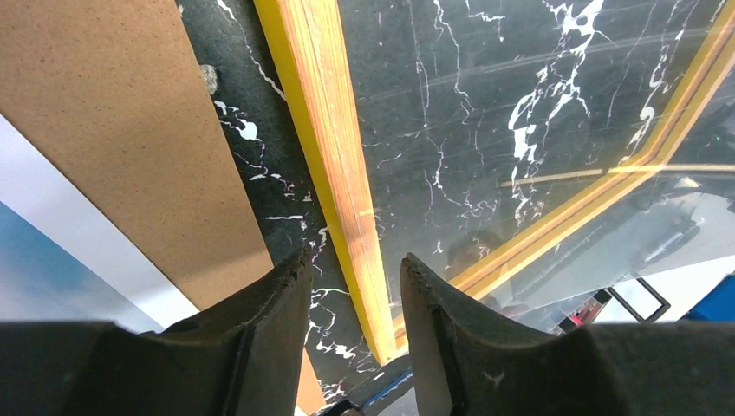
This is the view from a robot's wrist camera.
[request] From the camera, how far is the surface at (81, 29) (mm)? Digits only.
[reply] 80
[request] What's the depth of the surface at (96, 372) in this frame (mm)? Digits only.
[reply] 33
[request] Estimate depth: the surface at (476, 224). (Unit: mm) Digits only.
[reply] 259
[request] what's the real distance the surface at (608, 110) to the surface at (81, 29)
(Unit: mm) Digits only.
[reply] 299
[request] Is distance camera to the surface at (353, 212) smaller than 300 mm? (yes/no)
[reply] Yes.
